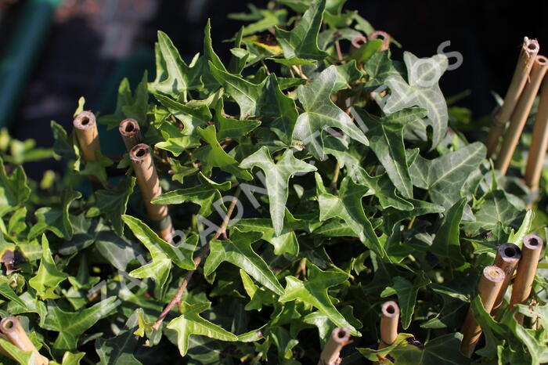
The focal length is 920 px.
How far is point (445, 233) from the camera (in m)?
0.548
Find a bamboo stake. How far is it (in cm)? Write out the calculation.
Pixel: (512, 93)
Opposite edges: (487, 156), (534, 40)
Size in the image = sqrt((534 - 487)^2 + (156 - 40)^2) = 125 px
Real size ≈ 8.2 cm
Distance = focal length * real size / size in the image = 920 * 8.2 / 125 = 60.4 cm
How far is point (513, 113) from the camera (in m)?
0.621
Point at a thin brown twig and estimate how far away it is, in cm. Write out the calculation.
Pixel: (197, 263)
Opposite edges: (155, 329), (241, 189)
Size in the image = sqrt((241 - 155)^2 + (329 - 189)^2) = 164 px
Real size ≈ 9.7 cm
Distance = focal length * real size / size in the image = 920 * 9.7 / 164 = 54.4 cm
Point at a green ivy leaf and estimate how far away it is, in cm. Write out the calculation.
Pixel: (421, 92)
Opposite edges: (408, 52), (438, 144)
Size in the image = sqrt((438 - 408)^2 + (144 - 52)^2) = 97 px
Real size ≈ 6.1 cm
Distance = focal length * real size / size in the image = 920 * 6.1 / 97 = 57.9 cm
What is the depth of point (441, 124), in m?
0.578
